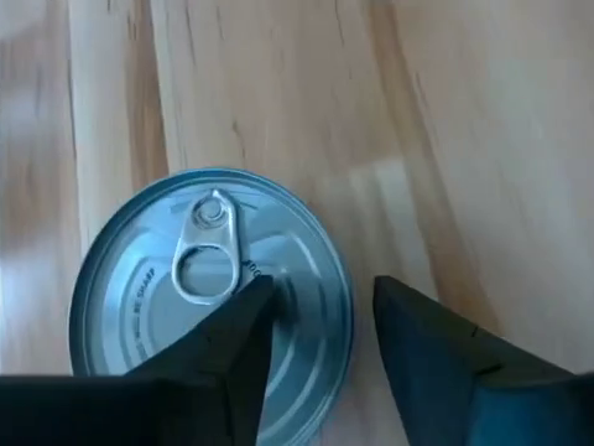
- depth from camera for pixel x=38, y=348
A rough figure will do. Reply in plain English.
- It's about 15 cm away.
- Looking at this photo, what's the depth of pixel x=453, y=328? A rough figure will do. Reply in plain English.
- 7 cm.
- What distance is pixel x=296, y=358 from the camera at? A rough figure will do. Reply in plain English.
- Maybe 10 cm.
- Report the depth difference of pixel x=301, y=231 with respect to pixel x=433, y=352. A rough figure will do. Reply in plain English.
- It's 4 cm farther away.
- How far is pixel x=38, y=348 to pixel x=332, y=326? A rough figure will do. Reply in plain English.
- 12 cm or so.
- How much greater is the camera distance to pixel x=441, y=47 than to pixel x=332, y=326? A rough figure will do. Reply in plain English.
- 3 cm.
